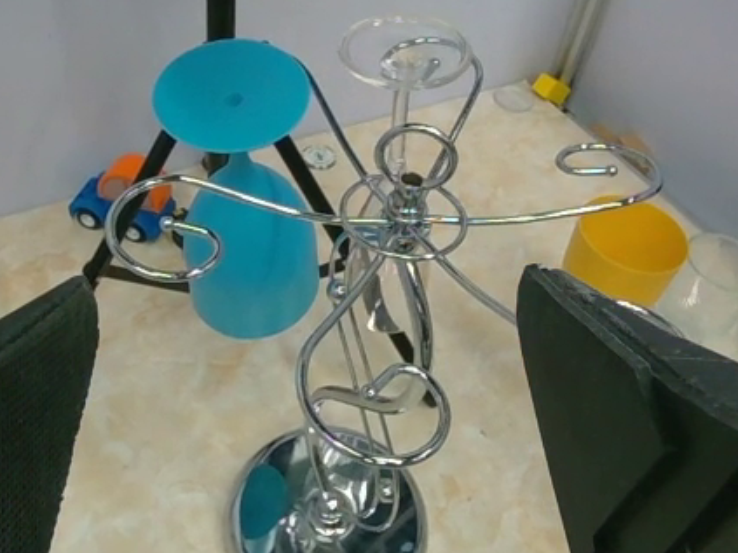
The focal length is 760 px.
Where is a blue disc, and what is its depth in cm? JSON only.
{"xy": [231, 98], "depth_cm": 35.9}
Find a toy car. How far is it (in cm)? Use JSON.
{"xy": [86, 211], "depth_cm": 73.7}
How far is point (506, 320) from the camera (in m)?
0.68
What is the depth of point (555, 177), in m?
0.87
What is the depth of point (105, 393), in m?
0.61
